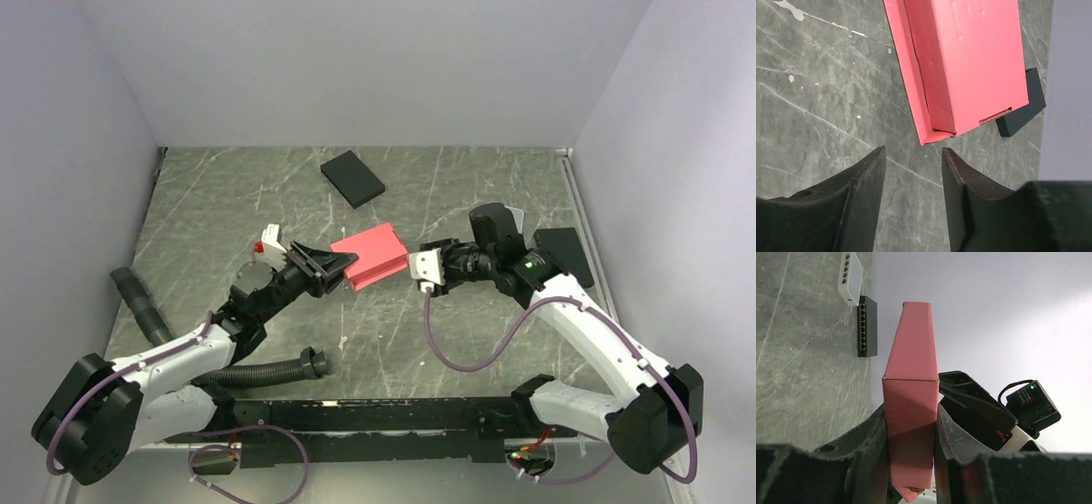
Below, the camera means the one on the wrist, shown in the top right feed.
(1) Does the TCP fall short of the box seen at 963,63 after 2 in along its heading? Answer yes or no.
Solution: No
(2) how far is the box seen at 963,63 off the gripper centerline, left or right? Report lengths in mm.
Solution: 31 mm to the right
